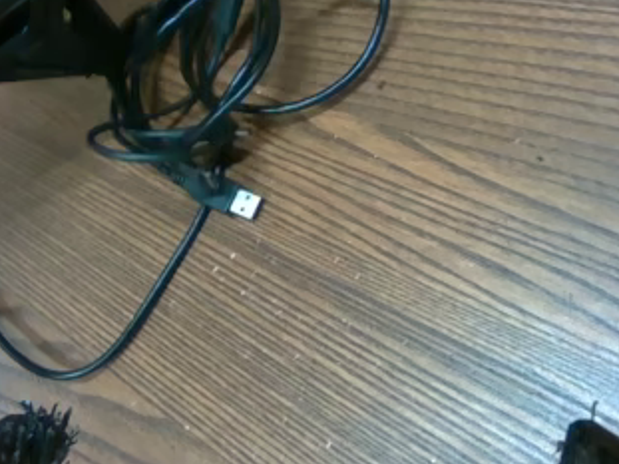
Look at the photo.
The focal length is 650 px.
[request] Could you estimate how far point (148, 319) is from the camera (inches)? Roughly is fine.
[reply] Approx. 12 in.
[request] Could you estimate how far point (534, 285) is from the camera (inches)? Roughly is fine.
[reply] Approx. 10 in.
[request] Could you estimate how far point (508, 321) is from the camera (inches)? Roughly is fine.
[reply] Approx. 10 in.
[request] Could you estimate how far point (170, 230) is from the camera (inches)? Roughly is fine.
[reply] Approx. 13 in.
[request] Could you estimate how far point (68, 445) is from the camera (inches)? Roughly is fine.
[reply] Approx. 12 in.
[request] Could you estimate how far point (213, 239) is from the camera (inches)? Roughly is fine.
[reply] Approx. 12 in.
